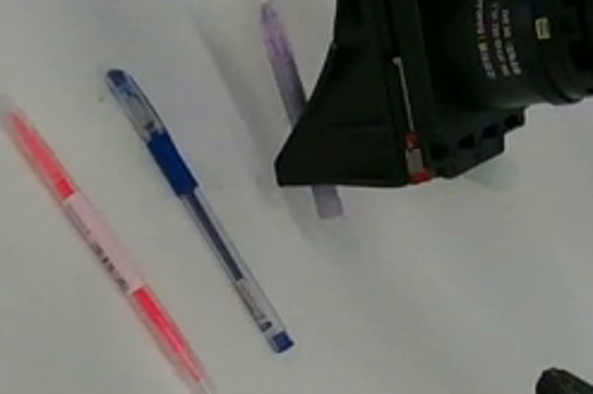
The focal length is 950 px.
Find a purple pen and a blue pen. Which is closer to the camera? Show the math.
Purple pen: pixel (277, 44), depth ~ 50.8 cm
Blue pen: pixel (142, 116), depth ~ 43.5 cm
Compare the depths: 43.5 < 50.8
Closer: blue pen
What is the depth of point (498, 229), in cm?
53.5
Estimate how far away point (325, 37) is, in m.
0.532
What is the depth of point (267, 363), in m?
0.413
